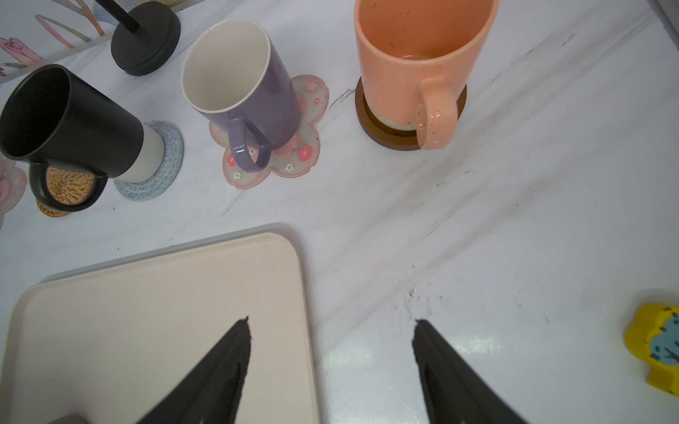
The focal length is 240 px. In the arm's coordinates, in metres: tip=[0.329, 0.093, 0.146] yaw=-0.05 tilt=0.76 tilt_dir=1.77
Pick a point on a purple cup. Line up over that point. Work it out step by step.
Purple cup: at (218, 66)
Going straight down, the gripper lands at: (361, 297)
Offset right in the picture ≈ -0.122 m
Offset up in the picture ≈ 0.202 m
Picture right, in the arm's axes = (cos(yaw), sin(yaw)) = (cos(-0.05), sin(-0.05)) = (0.999, -0.050)
Picture up, in the arm's axes = (-sin(yaw), cos(yaw)) = (0.050, 0.999)
Move = offset right × picture right + offset up × picture up = -0.122 × (0.999, -0.050) + 0.202 × (0.050, 0.999) = (-0.112, 0.208) m
Target = tip + move = (0.329, 0.093) + (-0.112, 0.208) = (0.217, 0.301) m
Length of the move = √((-0.112)² + 0.208²) = 0.236 m
Lined up already (within 0.02 m)? 0.236 ≥ 0.02, so no
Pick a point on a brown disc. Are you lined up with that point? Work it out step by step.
Brown disc: at (394, 139)
Going straight down, the gripper lands at: (361, 297)
Offset right in the picture ≈ 0.041 m
Offset up in the picture ≈ 0.140 m
Picture right, in the arm's axes = (cos(yaw), sin(yaw)) = (cos(-0.05), sin(-0.05)) = (0.999, -0.050)
Picture up, in the arm's axes = (-sin(yaw), cos(yaw)) = (0.050, 0.999)
Move = offset right × picture right + offset up × picture up = 0.041 × (0.999, -0.050) + 0.140 × (0.050, 0.999) = (0.048, 0.138) m
Target = tip + move = (0.329, 0.093) + (0.048, 0.138) = (0.377, 0.231) m
Length of the move = √(0.048² + 0.138²) = 0.146 m
Lined up (within 0.02 m)? 0.146 ≥ 0.02, so no
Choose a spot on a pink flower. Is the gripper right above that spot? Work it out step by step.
Pink flower: at (305, 152)
Going straight down, the gripper lands at: (361, 297)
Offset right in the picture ≈ -0.055 m
Offset up in the picture ≈ 0.142 m
Picture right, in the arm's axes = (cos(yaw), sin(yaw)) = (cos(-0.05), sin(-0.05)) = (0.999, -0.050)
Picture up, in the arm's axes = (-sin(yaw), cos(yaw)) = (0.050, 0.999)
Move = offset right × picture right + offset up × picture up = -0.055 × (0.999, -0.050) + 0.142 × (0.050, 0.999) = (-0.048, 0.145) m
Target = tip + move = (0.329, 0.093) + (-0.048, 0.145) = (0.281, 0.238) m
Length of the move = √((-0.048)² + 0.145²) = 0.153 m
Lined up (within 0.02 m)? 0.153 ≥ 0.02, so no
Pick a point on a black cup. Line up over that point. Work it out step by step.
Black cup: at (67, 128)
Going straight down, the gripper lands at: (361, 297)
Offset right in the picture ≈ -0.239 m
Offset up in the picture ≈ 0.136 m
Picture right, in the arm's axes = (cos(yaw), sin(yaw)) = (cos(-0.05), sin(-0.05)) = (0.999, -0.050)
Picture up, in the arm's axes = (-sin(yaw), cos(yaw)) = (0.050, 0.999)
Move = offset right × picture right + offset up × picture up = -0.239 × (0.999, -0.050) + 0.136 × (0.050, 0.999) = (-0.232, 0.148) m
Target = tip + move = (0.329, 0.093) + (-0.232, 0.148) = (0.097, 0.241) m
Length of the move = √((-0.232)² + 0.148²) = 0.275 m
Lined up already (within 0.02 m)? 0.275 ≥ 0.02, so no
